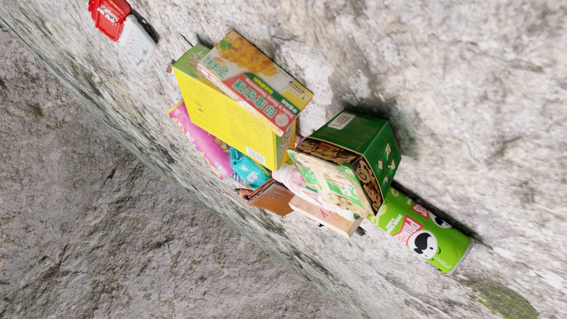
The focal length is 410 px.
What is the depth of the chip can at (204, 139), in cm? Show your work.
Edges: (177, 103), (233, 173)
True span across the line of sight: about 21.8 cm
Apparent span = sqrt((233 - 177)^2 + (173 - 103)^2) = 90 px
Depth = focal length * true span / apparent span = 410 * 21.8 / 90 = 99.3 cm
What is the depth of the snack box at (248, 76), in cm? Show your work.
Edges: (213, 47), (297, 116)
True span across the line of sight: about 15.8 cm
Apparent span = sqrt((297 - 213)^2 + (116 - 47)^2) = 109 px
Depth = focal length * true span / apparent span = 410 * 15.8 / 109 = 59.4 cm
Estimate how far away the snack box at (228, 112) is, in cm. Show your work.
Edges: (172, 63), (287, 160)
True span across the line of sight: about 26.1 cm
Apparent span = sqrt((287 - 172)^2 + (160 - 63)^2) = 150 px
Depth = focal length * true span / apparent span = 410 * 26.1 / 150 = 71.3 cm
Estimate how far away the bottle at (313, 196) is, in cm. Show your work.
Edges: (280, 167), (354, 221)
True span across the line of sight: about 17.7 cm
Apparent span = sqrt((354 - 280)^2 + (221 - 167)^2) = 92 px
Depth = focal length * true span / apparent span = 410 * 17.7 / 92 = 78.9 cm
